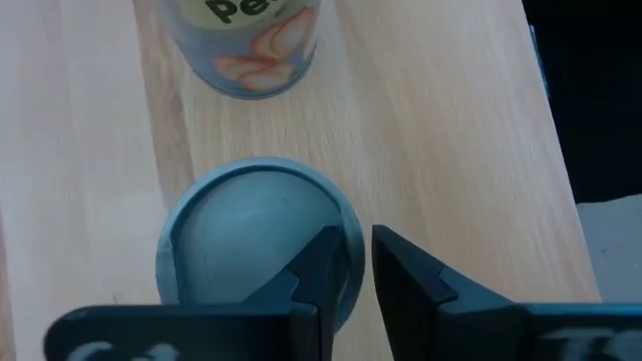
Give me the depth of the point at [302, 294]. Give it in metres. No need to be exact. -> 0.06 m
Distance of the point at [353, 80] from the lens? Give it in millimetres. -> 167 mm
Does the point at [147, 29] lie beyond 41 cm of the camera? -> No
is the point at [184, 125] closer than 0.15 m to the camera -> No
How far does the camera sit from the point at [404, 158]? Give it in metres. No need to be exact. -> 0.17 m
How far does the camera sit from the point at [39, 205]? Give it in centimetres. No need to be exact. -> 18 cm
